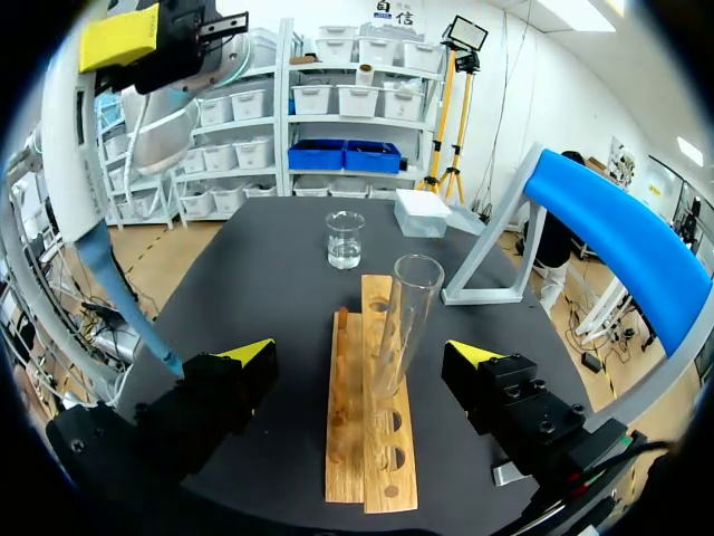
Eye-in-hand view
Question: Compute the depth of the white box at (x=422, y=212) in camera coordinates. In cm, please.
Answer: around 48.1 centimeters

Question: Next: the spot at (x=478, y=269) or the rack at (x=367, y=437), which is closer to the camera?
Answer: the rack at (x=367, y=437)

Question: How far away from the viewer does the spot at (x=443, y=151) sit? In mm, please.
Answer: around 2039 millimeters

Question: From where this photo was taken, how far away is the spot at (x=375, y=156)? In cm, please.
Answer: around 159.3 centimeters

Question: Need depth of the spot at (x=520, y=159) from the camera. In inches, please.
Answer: around 80.7 inches

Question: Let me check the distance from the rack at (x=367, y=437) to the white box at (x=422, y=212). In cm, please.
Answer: around 43.4 centimeters

